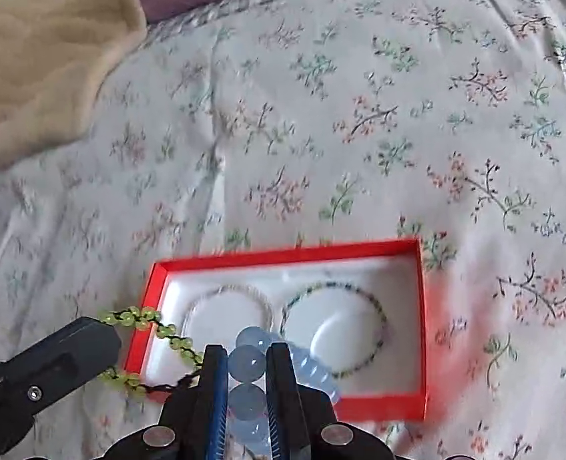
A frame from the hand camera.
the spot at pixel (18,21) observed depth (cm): 58.3
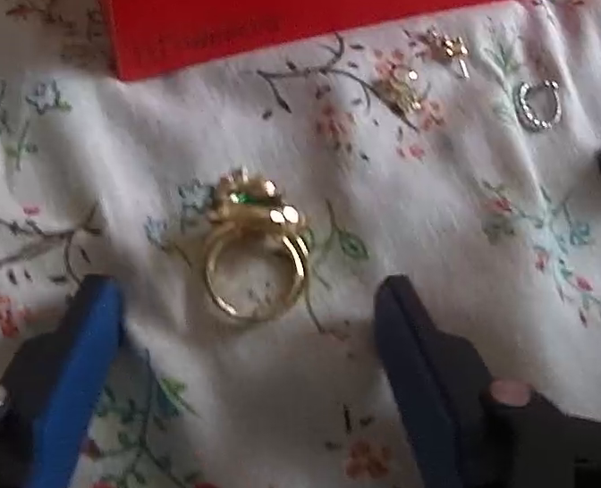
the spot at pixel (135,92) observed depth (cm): 13.8
